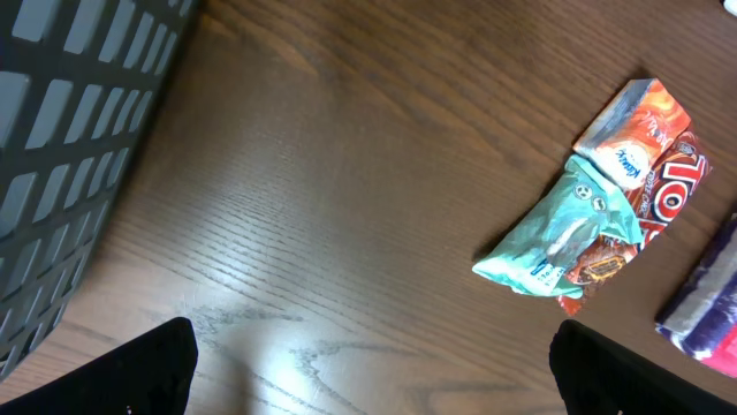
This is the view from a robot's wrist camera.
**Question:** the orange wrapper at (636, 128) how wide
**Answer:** Approximately 5.3 cm.

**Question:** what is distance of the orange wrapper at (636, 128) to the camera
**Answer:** Approximately 28.0 cm.

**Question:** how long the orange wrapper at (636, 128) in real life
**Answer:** Approximately 7.4 cm.

